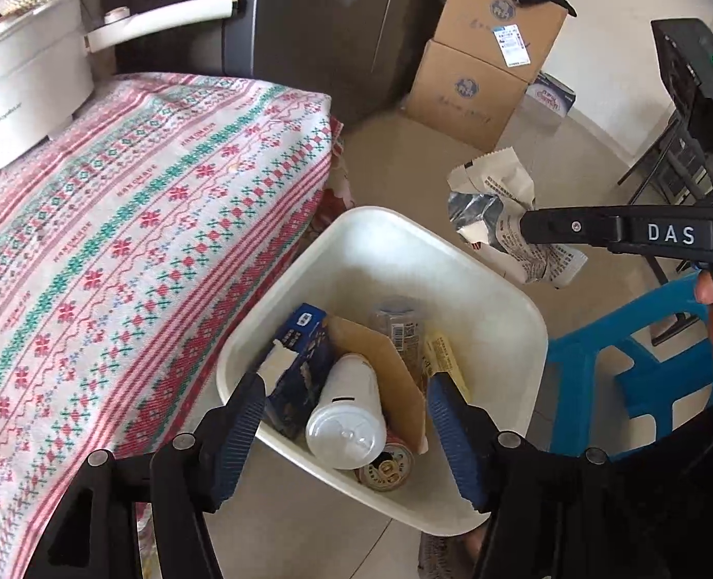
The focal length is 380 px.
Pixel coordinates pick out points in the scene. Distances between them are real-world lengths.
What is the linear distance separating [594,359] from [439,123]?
2.862 ft

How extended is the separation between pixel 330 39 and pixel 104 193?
50.9cm

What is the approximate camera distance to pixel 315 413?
0.19 meters

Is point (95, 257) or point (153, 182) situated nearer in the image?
point (95, 257)

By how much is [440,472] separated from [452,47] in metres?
1.03

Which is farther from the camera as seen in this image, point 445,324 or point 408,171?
point 408,171

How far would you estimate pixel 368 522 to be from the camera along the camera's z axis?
37.2cm

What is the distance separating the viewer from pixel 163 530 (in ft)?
0.12

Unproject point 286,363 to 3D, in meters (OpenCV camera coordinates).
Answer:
(-0.054, 0.057, 0.237)

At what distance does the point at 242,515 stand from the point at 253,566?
0.272 ft

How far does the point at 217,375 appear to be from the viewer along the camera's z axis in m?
0.19

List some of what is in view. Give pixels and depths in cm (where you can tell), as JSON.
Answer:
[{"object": "blue stool", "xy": [651, 385]}, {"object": "can", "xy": [386, 464], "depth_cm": 23.6}]

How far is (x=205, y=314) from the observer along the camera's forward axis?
168 millimetres

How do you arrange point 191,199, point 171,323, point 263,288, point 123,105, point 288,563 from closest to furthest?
point 171,323 < point 191,199 < point 263,288 < point 123,105 < point 288,563

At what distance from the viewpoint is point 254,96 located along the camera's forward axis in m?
0.27

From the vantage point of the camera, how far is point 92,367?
0.13m

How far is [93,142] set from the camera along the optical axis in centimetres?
21.7

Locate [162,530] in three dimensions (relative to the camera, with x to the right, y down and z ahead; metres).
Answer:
(-0.035, 0.043, 0.037)
